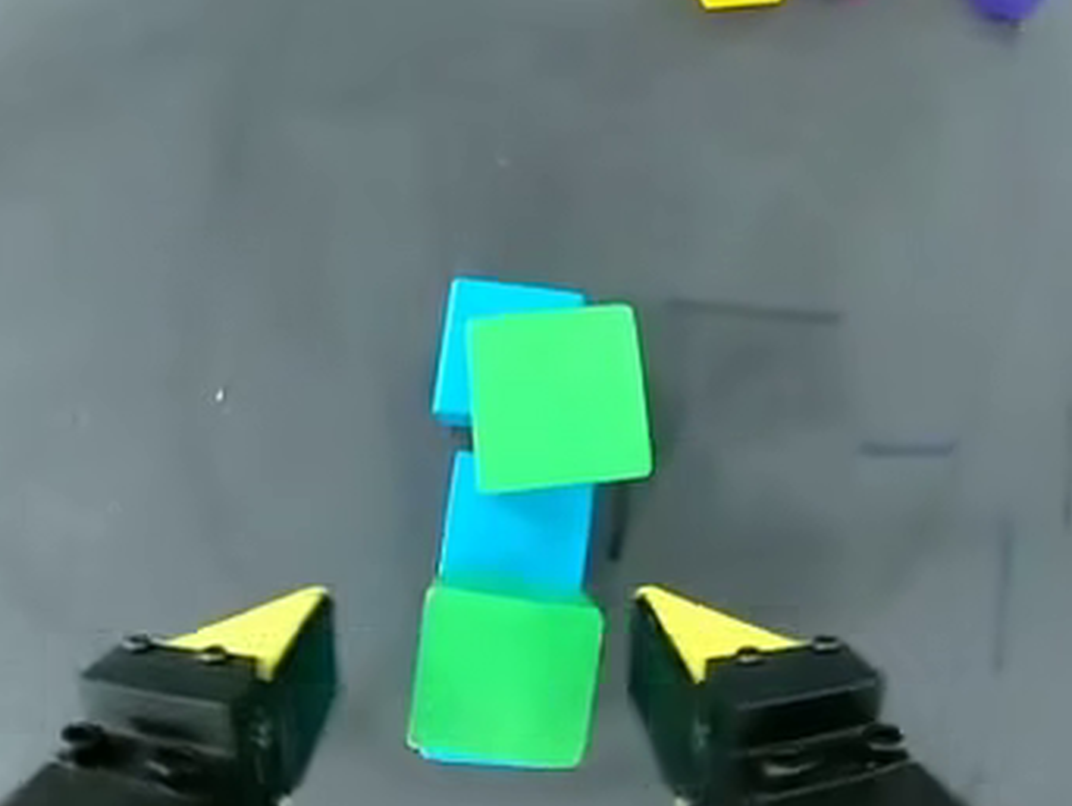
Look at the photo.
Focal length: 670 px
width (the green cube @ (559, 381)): 3.0 centimetres
